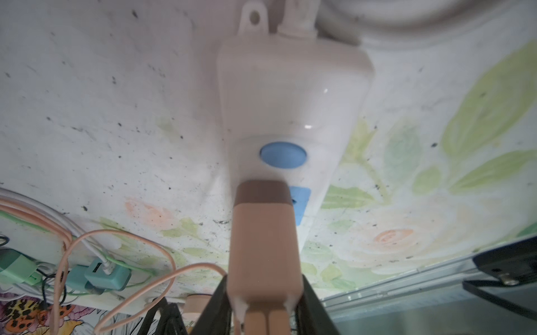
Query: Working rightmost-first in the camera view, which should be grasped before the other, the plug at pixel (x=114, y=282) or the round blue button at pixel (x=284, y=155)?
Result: the round blue button
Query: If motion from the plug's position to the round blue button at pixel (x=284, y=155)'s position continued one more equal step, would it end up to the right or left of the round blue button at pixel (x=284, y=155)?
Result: right
